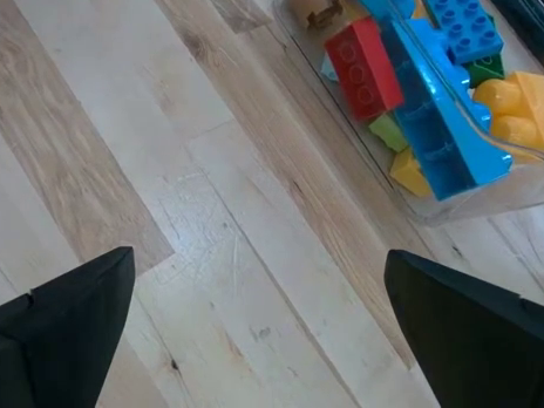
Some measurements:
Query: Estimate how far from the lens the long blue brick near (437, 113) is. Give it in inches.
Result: 10.0 in.
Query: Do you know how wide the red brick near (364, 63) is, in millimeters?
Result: 37 mm.
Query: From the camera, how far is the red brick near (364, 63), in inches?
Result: 10.3 in.
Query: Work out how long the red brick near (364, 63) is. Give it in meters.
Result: 0.064 m.
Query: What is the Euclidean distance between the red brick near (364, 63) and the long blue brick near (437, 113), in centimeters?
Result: 5.9 cm.
